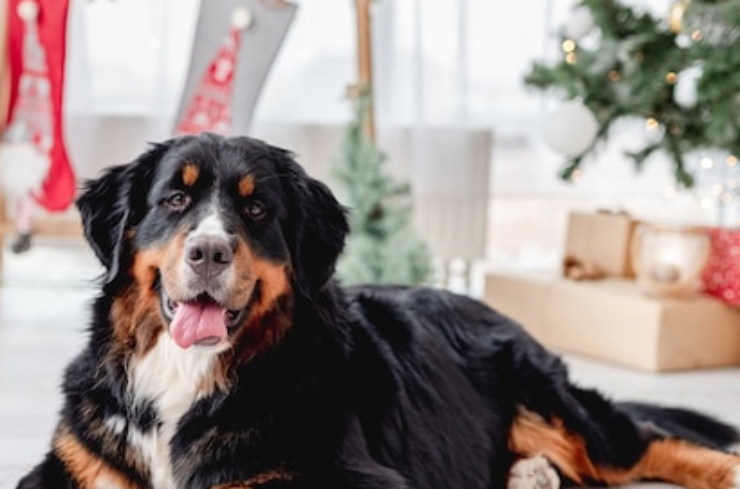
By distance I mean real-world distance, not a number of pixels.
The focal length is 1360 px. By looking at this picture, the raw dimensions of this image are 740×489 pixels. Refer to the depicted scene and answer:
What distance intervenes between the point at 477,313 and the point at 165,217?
91cm

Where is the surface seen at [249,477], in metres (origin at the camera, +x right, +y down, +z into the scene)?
(-0.20, 0.38, 2.21)

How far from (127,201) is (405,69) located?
3409mm

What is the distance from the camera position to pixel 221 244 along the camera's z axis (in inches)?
83.3

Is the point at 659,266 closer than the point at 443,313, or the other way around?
the point at 443,313

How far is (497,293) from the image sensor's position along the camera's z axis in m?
4.80

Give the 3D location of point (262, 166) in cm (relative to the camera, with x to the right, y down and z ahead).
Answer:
(-18, -13, 228)

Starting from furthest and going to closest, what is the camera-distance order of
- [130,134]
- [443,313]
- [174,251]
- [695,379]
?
1. [130,134]
2. [695,379]
3. [443,313]
4. [174,251]

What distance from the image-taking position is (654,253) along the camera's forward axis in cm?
428

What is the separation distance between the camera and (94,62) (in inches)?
217

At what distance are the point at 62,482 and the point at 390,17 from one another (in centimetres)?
358

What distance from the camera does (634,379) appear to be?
4.11 meters

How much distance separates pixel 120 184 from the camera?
2342 millimetres

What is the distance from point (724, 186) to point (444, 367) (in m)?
2.87

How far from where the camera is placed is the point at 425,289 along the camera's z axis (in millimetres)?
2936

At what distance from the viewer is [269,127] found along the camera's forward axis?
5.43 m

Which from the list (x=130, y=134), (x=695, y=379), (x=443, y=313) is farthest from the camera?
(x=130, y=134)

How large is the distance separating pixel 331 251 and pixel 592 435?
81 cm

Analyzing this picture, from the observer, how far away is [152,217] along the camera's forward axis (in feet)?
7.41

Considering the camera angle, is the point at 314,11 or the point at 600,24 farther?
the point at 314,11

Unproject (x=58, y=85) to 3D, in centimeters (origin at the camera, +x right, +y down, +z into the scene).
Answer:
(-104, -53, 454)

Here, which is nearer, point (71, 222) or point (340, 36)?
point (71, 222)

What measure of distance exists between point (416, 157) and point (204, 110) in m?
1.30
